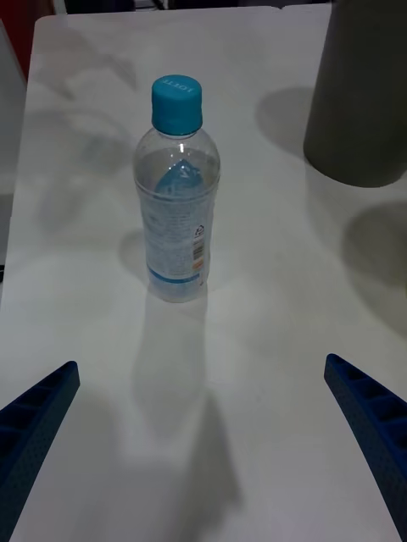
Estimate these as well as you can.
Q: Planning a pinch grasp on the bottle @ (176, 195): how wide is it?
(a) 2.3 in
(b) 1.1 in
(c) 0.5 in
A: a
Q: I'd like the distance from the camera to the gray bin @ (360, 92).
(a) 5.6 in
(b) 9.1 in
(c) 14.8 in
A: c
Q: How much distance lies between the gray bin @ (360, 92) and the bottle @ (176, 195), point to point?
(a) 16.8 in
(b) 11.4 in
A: b
